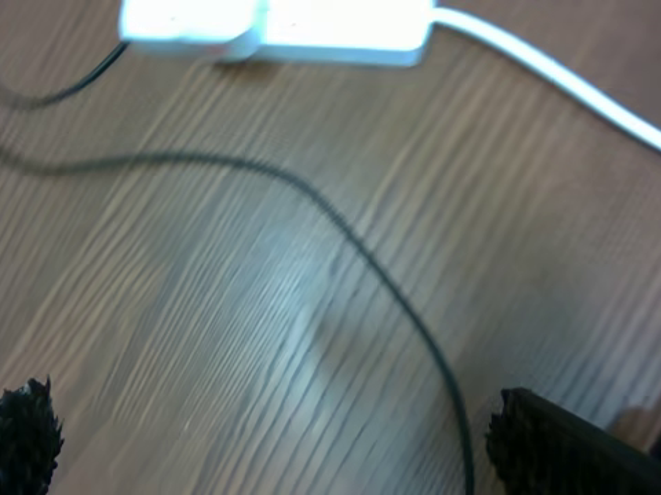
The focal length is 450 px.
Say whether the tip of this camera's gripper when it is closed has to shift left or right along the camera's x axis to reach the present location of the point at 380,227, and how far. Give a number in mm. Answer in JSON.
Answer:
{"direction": "right", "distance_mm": 41}

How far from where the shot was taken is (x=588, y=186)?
0.928 feet

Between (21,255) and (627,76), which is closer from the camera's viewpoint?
(627,76)

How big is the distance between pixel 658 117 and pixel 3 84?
463 mm

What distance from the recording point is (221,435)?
287 millimetres

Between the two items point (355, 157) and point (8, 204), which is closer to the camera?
point (355, 157)

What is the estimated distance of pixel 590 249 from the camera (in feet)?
0.92

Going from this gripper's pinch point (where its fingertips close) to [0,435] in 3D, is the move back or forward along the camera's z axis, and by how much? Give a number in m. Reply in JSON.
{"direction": "back", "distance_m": 0.025}

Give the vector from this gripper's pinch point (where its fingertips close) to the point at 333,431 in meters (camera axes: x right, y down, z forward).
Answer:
(0.011, 0.081, 0.186)

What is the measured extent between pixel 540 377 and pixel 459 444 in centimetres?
6.2

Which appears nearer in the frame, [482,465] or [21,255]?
[482,465]

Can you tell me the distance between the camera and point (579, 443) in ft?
0.25

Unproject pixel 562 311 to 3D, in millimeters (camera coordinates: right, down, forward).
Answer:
(135, 38, 276)

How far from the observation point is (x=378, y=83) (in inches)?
11.90

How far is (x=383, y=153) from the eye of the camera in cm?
29.7

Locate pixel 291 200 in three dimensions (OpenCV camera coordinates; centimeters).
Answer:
(-2.7, -3.2, 29.9)

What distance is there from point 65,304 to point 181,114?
16.2cm

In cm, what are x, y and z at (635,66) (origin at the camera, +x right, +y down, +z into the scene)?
(18.3, -11.0, 28.8)

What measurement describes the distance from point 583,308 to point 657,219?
67mm

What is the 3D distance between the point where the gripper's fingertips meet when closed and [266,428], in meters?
0.21

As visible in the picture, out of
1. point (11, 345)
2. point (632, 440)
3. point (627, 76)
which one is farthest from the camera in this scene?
point (11, 345)

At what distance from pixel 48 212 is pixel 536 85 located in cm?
35.0

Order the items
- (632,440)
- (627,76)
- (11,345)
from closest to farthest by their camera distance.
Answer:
(632,440), (627,76), (11,345)

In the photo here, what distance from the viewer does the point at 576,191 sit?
283mm

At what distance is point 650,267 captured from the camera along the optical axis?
0.902 ft

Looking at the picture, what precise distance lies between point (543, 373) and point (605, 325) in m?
0.04

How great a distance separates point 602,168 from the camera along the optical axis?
28.3cm
